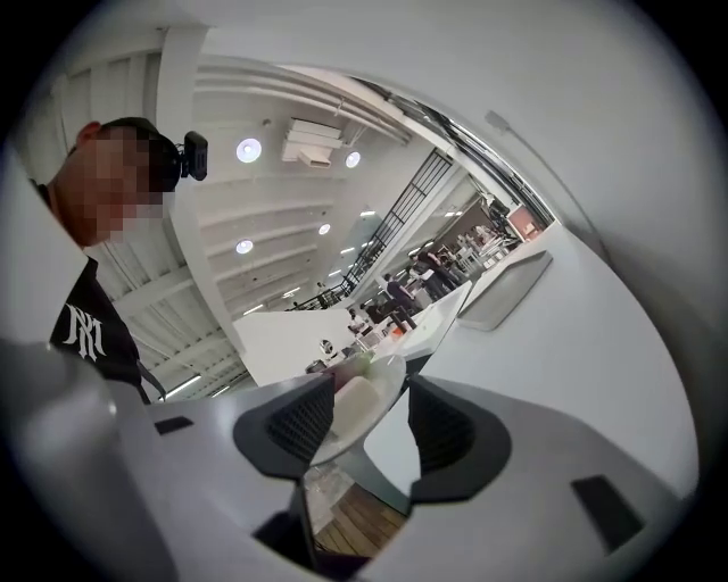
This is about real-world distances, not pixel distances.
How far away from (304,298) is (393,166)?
630.0 centimetres

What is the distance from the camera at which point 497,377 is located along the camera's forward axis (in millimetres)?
280

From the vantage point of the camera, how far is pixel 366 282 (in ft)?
22.708

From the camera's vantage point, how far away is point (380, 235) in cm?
630.2

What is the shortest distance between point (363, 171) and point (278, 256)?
4396 millimetres

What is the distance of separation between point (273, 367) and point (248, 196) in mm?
4547

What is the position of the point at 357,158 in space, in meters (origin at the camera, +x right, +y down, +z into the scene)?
(-0.350, -4.217, 4.569)

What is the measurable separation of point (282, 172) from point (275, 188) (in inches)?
19.35

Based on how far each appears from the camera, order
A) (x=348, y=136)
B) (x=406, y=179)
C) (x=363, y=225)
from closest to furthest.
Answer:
(x=348, y=136) → (x=406, y=179) → (x=363, y=225)

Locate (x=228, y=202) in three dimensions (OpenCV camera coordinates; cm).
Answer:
(-358.8, -229.9, 334.7)

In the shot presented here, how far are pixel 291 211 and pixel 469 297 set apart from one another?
231.05 inches

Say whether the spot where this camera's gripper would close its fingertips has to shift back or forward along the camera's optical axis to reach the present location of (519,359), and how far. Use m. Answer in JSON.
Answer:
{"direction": "forward", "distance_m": 0.163}

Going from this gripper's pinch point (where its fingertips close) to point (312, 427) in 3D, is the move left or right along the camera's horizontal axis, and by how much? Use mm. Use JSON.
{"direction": "left", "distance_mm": 25}

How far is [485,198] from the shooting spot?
10.400 feet

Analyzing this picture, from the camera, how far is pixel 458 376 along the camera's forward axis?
0.383 m

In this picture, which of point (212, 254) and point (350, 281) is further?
point (350, 281)

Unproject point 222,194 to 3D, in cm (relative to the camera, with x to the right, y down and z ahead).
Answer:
(-356.7, -239.1, 308.1)

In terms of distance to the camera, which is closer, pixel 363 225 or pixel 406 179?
pixel 406 179

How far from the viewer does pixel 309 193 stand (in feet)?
16.139

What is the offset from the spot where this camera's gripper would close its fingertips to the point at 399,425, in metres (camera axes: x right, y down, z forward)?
(0.088, 0.296, 0.274)

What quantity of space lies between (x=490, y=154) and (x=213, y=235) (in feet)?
20.768

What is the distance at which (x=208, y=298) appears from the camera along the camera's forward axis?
65.14 inches

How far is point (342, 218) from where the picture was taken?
623.0 centimetres

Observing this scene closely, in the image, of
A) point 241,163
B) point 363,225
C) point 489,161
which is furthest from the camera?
point 363,225

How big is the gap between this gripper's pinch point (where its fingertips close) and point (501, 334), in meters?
0.462

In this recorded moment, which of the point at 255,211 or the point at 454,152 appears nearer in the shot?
the point at 454,152

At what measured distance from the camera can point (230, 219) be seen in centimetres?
374.1
